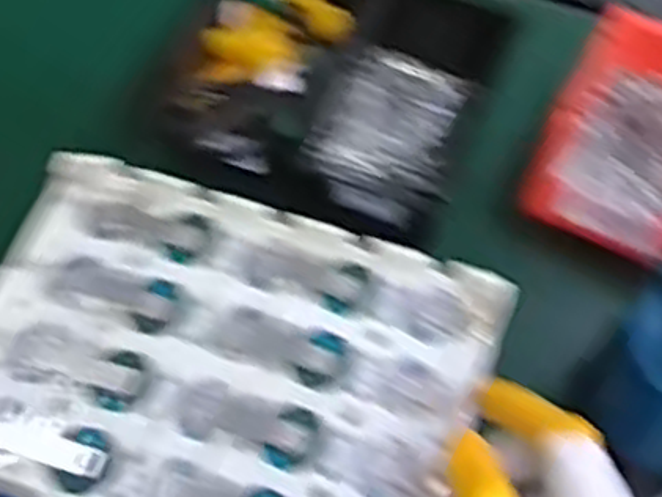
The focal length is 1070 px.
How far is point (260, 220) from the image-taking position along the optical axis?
552 millimetres

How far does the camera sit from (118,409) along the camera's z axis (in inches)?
19.51

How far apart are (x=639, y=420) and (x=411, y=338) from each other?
0.655 ft

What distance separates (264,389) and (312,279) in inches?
2.66

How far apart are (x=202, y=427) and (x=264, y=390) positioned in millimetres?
34

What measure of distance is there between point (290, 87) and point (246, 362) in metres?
0.321

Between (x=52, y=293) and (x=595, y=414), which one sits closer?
(x=52, y=293)

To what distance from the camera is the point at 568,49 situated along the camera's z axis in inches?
30.23

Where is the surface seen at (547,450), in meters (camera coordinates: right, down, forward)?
(0.083, 0.077, 0.409)

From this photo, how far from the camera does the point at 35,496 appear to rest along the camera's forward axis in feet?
1.505

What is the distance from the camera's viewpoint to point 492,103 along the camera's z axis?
2.629 feet

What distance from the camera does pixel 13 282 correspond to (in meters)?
0.524

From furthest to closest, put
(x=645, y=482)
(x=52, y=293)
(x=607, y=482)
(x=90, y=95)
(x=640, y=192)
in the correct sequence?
(x=90, y=95) → (x=640, y=192) → (x=645, y=482) → (x=52, y=293) → (x=607, y=482)

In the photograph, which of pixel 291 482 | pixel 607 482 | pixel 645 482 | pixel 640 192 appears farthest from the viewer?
pixel 640 192

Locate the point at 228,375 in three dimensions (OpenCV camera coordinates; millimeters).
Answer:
(-48, 60, 502)

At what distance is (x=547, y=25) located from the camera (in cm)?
78.3

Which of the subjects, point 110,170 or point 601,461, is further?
point 110,170

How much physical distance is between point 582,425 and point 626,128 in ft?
1.357

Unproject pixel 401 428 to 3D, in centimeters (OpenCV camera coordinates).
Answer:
(3.3, 8.4, 49.5)

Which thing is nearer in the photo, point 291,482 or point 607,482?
point 607,482

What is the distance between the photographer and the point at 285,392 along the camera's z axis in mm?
505

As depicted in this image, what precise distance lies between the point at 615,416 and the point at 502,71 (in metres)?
0.275

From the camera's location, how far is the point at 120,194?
1.835 ft
